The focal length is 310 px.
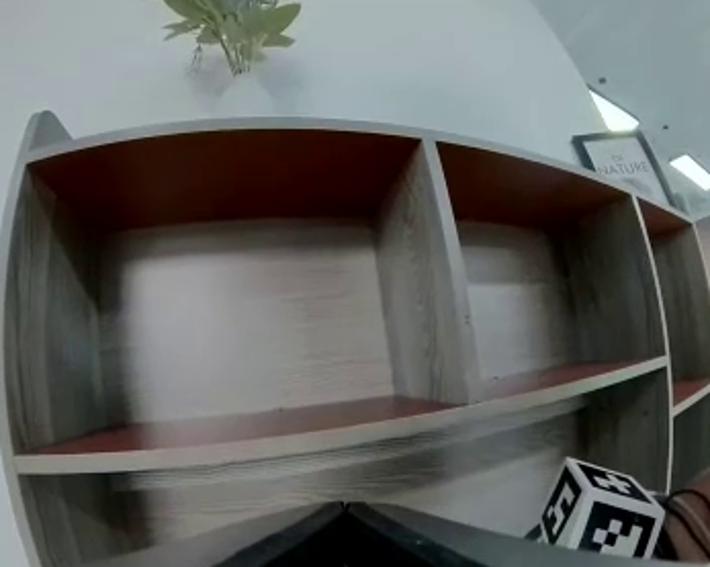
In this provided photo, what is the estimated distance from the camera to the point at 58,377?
0.580ft

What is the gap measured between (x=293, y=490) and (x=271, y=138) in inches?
12.22

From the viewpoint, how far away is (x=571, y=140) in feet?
1.83

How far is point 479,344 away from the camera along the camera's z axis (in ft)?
1.18

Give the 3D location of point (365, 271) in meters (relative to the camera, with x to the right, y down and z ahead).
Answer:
(0.011, -0.014, 0.348)

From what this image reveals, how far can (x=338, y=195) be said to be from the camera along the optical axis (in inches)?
12.35

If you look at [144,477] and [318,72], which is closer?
[144,477]

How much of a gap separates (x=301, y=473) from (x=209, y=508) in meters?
0.10

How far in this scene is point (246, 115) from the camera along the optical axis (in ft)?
1.22

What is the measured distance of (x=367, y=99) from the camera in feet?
1.41

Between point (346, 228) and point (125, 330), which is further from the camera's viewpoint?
point (346, 228)

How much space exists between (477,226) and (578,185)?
13.4 centimetres

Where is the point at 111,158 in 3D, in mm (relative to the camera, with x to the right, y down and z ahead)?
(-177, -102, 195)

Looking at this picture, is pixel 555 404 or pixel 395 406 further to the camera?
pixel 555 404

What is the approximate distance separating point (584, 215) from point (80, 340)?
61.7 centimetres

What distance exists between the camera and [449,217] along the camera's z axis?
23.0 cm

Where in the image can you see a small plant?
(209, 1)

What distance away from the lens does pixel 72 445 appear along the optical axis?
146 mm
